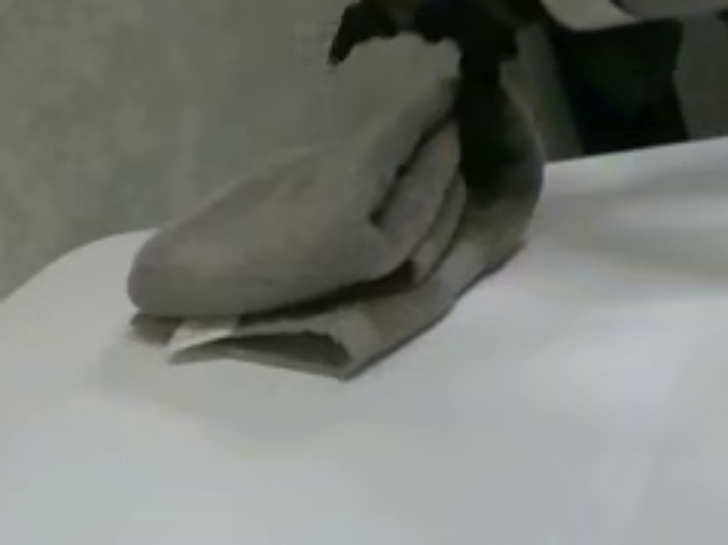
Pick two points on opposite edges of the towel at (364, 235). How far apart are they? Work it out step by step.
Actual size ~ 23.4 cm
Opposite edges: (182, 351), (532, 129)
Size in pixels = sqrt((532 - 182)**2 + (351 - 129)**2) = 414 px
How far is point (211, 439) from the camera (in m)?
0.57
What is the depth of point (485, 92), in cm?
66.1
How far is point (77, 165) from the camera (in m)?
0.99
